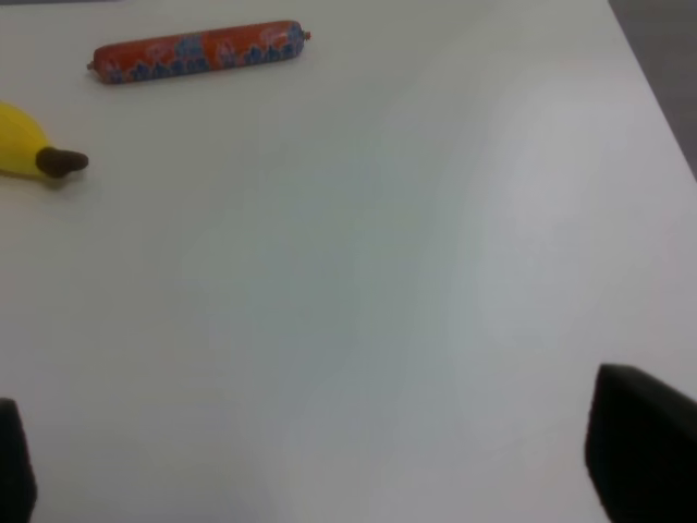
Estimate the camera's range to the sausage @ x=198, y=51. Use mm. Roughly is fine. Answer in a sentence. I'd estimate 605 millimeters.
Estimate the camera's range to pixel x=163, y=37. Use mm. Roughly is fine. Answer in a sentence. I'd estimate 609 millimeters.
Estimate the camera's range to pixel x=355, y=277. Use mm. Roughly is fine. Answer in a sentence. I'd estimate 455 millimeters.
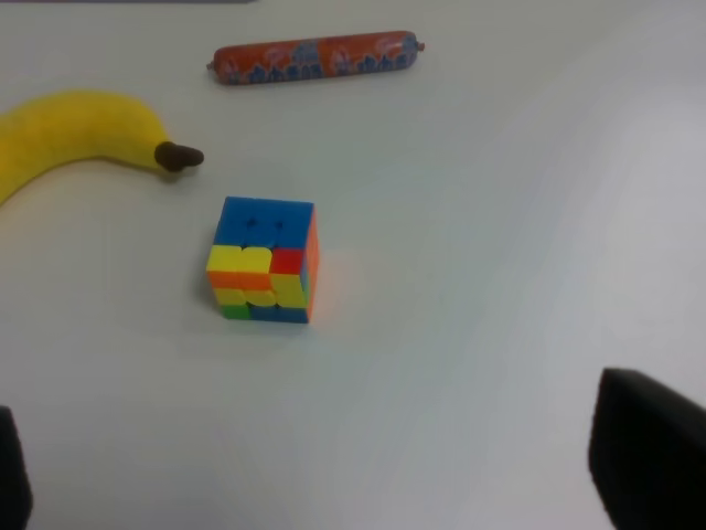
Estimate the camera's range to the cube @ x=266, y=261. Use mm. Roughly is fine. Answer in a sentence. I'd estimate 399 millimeters.
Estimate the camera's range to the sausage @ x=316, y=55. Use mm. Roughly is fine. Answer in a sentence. I'd estimate 621 millimeters.
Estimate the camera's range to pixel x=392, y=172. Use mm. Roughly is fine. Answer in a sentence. I'd estimate 536 millimeters.
